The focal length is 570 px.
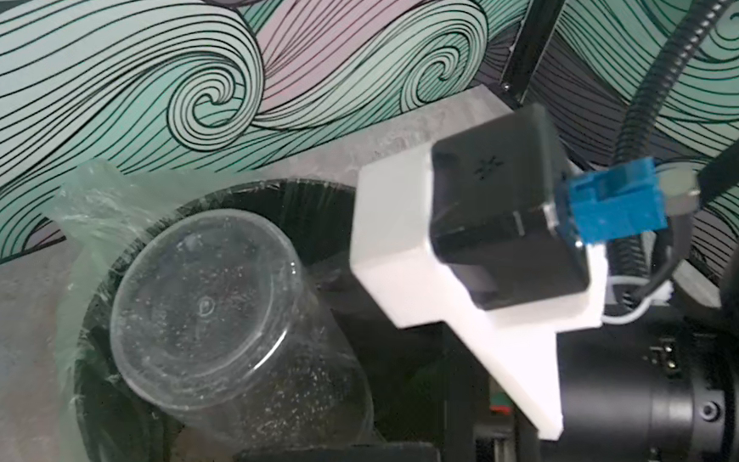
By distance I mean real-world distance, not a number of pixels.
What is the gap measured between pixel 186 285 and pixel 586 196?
0.119 metres

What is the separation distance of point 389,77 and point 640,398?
60.7 cm

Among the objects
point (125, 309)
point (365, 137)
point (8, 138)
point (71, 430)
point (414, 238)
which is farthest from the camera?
point (365, 137)

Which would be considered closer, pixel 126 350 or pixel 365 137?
pixel 126 350

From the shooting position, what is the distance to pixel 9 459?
1.355 ft

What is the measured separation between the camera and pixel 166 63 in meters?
0.545

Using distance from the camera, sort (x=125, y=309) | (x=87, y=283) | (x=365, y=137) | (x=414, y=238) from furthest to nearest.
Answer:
(x=365, y=137) → (x=87, y=283) → (x=125, y=309) → (x=414, y=238)

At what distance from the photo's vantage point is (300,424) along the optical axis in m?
0.194

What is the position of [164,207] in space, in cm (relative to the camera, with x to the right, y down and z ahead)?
(-10.3, -1.0, 27.6)

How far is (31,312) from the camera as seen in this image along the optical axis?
0.495 metres

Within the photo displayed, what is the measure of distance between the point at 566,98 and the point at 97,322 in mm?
753

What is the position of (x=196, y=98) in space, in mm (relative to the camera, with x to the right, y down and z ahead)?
(-184, -128, 589)

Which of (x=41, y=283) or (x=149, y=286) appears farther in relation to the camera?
(x=41, y=283)

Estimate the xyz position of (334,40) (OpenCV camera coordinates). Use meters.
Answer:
(-0.044, -0.197, 0.652)

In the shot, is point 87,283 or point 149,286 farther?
point 87,283

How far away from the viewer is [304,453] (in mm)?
190

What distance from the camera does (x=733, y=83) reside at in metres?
0.689

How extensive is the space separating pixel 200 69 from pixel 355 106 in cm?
22.4

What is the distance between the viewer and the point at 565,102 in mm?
848

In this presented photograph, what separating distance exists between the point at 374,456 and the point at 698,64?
0.689 meters

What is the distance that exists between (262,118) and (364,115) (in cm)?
15.3

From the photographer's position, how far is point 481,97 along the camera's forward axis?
816 millimetres

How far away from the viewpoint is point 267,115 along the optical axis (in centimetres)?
65.8
